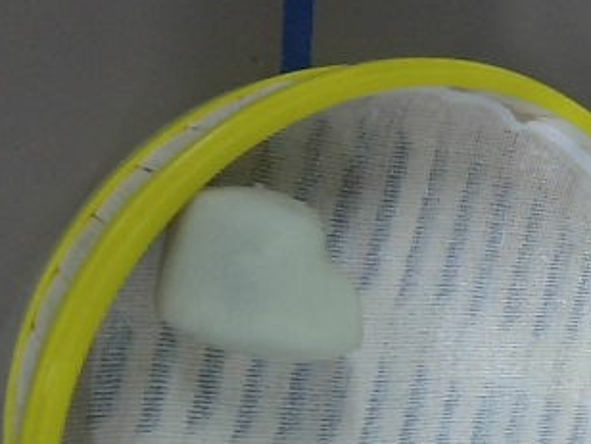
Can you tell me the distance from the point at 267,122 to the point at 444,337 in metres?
0.109

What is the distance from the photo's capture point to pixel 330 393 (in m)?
0.281

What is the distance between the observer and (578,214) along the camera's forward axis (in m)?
0.294

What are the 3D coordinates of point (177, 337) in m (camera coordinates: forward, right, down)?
(0.264, -0.034, 0.034)

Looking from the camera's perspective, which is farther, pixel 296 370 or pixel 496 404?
pixel 496 404

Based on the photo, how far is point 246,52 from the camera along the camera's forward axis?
28.1cm

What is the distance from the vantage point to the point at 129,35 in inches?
10.58

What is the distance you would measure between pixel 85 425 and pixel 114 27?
0.114 m

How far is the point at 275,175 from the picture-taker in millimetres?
271

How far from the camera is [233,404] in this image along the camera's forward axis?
0.272 metres

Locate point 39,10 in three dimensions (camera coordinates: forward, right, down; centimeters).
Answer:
(26.0, -7.0, -5.9)

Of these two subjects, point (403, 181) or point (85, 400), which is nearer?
point (85, 400)

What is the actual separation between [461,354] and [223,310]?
92 millimetres

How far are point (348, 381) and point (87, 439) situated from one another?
0.079 meters

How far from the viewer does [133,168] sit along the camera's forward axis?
0.872 ft

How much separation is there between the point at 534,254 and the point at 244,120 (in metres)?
0.124

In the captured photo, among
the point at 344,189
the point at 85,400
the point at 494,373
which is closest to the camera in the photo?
the point at 85,400

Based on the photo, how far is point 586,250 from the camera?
29.7 centimetres

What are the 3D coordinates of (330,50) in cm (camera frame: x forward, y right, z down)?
(29.0, 1.2, -5.5)

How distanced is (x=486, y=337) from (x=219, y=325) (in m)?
0.099

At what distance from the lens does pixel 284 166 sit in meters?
0.271

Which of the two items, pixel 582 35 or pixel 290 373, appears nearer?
pixel 290 373

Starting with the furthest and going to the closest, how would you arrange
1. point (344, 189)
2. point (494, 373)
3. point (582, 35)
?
point (582, 35), point (494, 373), point (344, 189)
